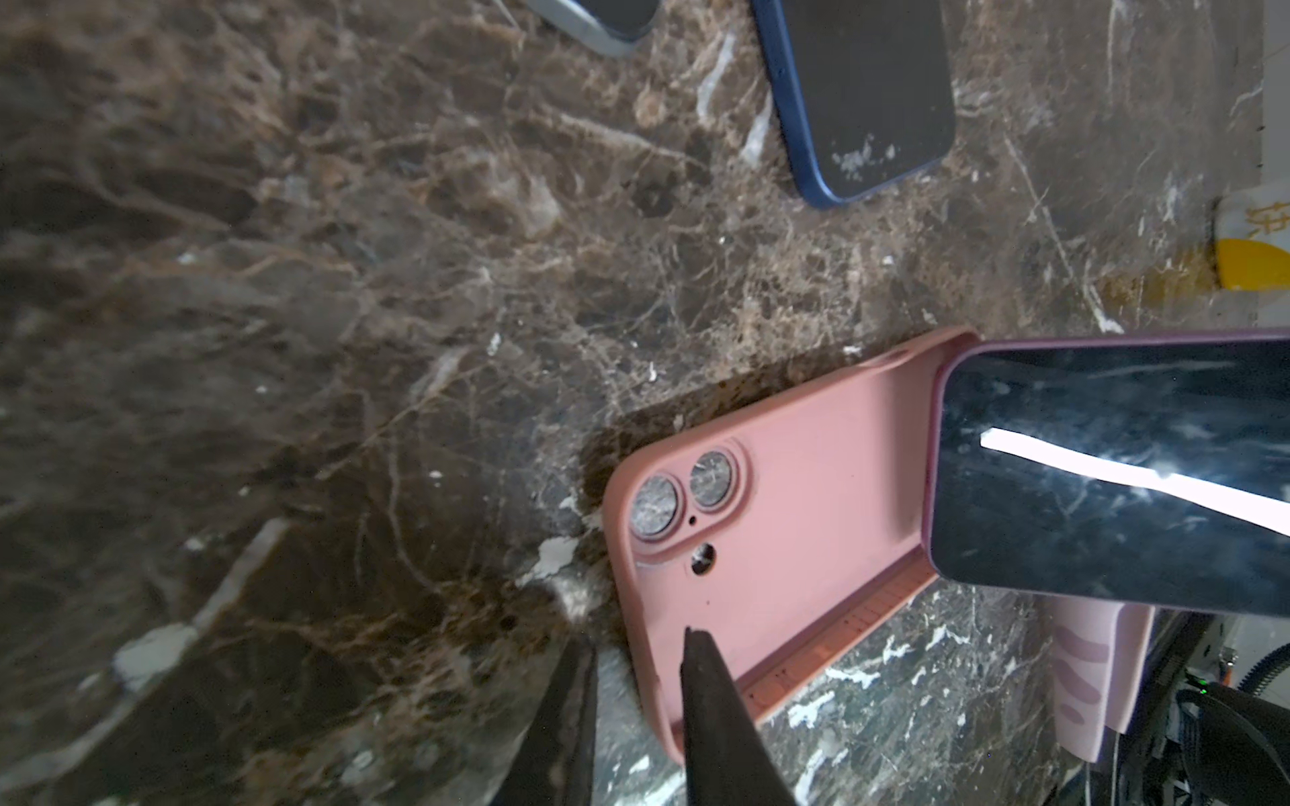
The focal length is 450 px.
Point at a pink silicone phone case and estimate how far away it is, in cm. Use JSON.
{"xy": [813, 532], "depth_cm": 13.2}
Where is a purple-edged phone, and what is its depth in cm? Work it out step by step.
Location: (1108, 479)
Endpoints: (1106, 338), (1106, 598)
Span in pixels = 598 - 338 = 260 px
Actual span ≈ 7.2 cm
Distance from the camera = focal length · actual span / span in pixels = 450 · 7.2 / 260 = 12.5 cm
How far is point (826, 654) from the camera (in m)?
0.130
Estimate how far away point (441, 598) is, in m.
0.088
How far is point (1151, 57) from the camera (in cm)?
23.9
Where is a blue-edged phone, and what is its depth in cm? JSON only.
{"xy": [857, 62], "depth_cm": 12.4}
